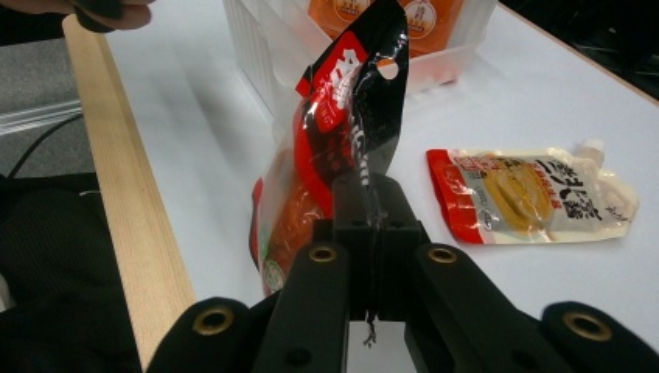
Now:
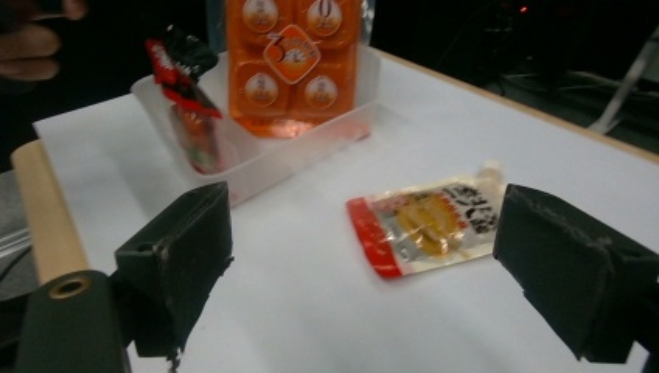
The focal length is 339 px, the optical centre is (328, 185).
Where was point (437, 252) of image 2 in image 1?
[522, 228]
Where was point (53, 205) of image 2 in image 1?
[107, 87]
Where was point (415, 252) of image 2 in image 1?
[499, 223]
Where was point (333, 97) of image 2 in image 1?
[429, 27]
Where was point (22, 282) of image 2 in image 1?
[52, 156]
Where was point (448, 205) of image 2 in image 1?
[542, 180]
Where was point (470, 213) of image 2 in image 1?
[565, 193]
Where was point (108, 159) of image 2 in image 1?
[167, 47]
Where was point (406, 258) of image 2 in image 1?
[489, 227]
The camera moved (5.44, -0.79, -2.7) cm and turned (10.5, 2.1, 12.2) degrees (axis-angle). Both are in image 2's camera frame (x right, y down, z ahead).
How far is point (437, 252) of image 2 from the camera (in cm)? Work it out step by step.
In image 1: (522, 228)
Lens distortion: small
With the camera's turn undone = (522, 228) rotated by (-10.5, -2.1, -12.2) degrees = (523, 249)
Parallax in x = 523 - 437 = 86 px
Pixels from centre = 523 - 328 = 195 px
Depth = (focal length × move right - pixels from centre × move ahead) / parallax = (339 × 5.44 - 195 × (-2.7)) / 86 = (1844.16 - (-526.5)) / 86 = 2370.66 / 86 = 27.6 cm
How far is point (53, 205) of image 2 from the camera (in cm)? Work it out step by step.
In image 1: (107, 87)
Lens distortion: small
With the camera's turn undone = (107, 87) rotated by (-10.5, -2.1, -12.2) degrees = (85, 199)
Parallax in x = 85 - 53 = 32 px
Pixels from centre = 85 - 328 = -243 px
Depth = (focal length × move right - pixels from centre × move ahead) / parallax = (339 × 5.44 - (-243) × (-2.7)) / 32 = (1844.16 - 656.1) / 32 = 1188.06 / 32 = 37.1 cm
